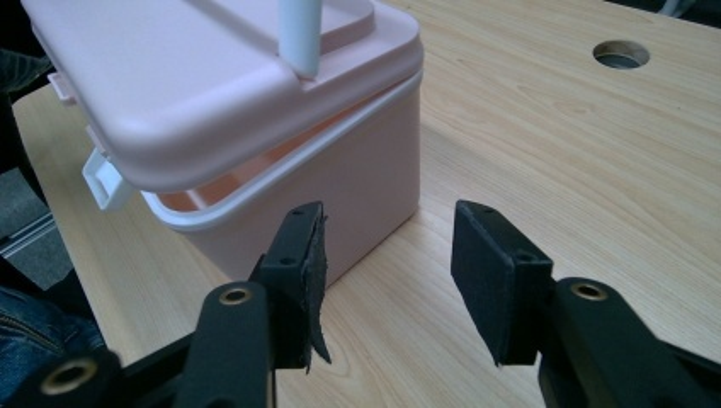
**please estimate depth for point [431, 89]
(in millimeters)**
Approximately 380 mm

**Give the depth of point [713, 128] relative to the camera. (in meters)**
Approximately 0.298 m

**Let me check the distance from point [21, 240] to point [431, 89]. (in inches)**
Approximately 61.2 in

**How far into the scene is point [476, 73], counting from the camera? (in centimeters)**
Approximately 38.3 cm

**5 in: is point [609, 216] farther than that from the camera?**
Yes

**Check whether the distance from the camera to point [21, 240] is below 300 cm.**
Yes

